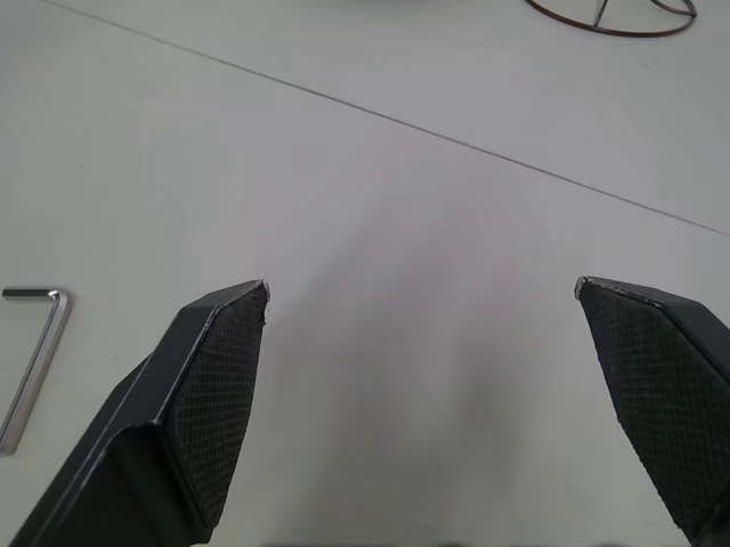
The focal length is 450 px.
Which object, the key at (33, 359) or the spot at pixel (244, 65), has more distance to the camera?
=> spot at pixel (244, 65)
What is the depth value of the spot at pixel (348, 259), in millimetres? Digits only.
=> 192
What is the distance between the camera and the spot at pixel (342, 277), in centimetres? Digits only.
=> 19
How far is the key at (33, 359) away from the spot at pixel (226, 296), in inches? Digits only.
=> 5
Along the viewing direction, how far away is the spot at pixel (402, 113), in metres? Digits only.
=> 0.25
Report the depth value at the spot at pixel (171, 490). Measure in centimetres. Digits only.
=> 6
